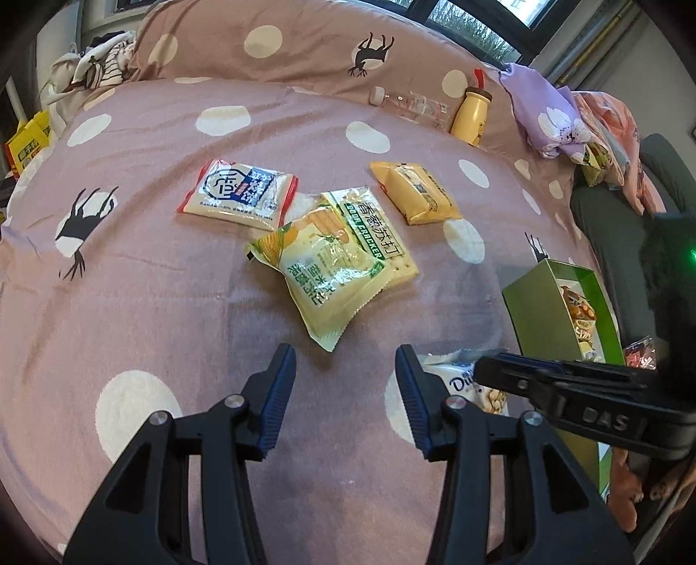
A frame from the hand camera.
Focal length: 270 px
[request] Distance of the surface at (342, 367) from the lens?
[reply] In camera coordinates, the surface at (342, 367) has a depth of 17.7 centimeters.
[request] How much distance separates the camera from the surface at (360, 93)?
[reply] The surface at (360, 93) appears at a camera distance of 42.1 centimeters.
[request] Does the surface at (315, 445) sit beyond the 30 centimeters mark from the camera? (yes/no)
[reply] No
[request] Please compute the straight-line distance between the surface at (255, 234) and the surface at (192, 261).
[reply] The distance of the surface at (255, 234) from the surface at (192, 261) is about 5.6 centimeters.
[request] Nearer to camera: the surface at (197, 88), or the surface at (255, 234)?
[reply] Of the surface at (197, 88) and the surface at (255, 234), the camera is closer to the surface at (255, 234).
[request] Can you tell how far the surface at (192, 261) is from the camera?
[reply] Seen from the camera, the surface at (192, 261) lies at a depth of 17.2 centimeters.
